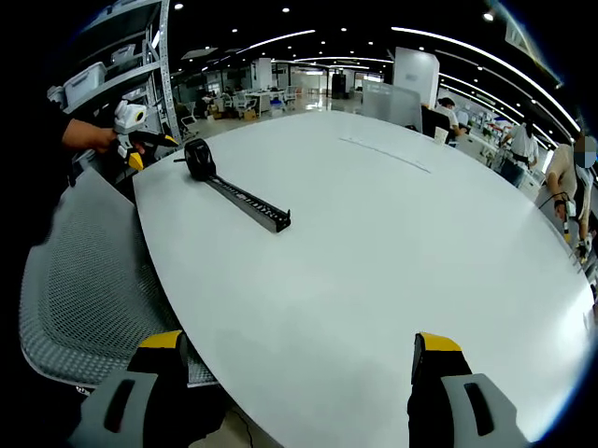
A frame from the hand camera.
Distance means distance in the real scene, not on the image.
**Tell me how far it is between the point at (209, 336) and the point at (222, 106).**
~530.0 centimetres

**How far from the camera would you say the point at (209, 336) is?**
15.5 centimetres or so.

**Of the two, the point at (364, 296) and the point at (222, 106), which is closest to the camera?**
It's the point at (364, 296).

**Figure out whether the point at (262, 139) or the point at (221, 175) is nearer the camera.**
The point at (221, 175) is closer to the camera.

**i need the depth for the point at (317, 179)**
About 34.1 centimetres.

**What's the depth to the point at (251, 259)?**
It's 22.0 centimetres away.

